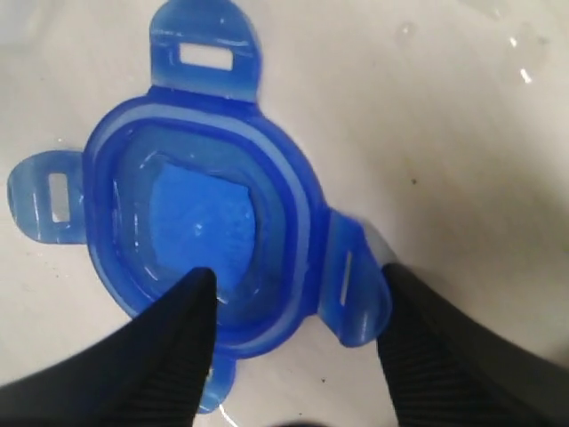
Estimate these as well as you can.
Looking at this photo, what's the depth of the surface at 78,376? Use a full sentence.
The camera is separated from the surface at 78,376 by 6.4 cm.

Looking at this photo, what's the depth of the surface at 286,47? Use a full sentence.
The camera is separated from the surface at 286,47 by 11.6 cm.

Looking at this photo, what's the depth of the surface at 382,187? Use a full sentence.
The camera is separated from the surface at 382,187 by 11.7 cm.

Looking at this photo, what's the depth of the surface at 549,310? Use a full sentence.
The camera is separated from the surface at 549,310 by 11.0 cm.

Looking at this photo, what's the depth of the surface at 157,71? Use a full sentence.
The camera is separated from the surface at 157,71 by 13.1 cm.

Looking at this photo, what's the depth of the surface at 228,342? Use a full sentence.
The camera is separated from the surface at 228,342 by 14.1 cm.

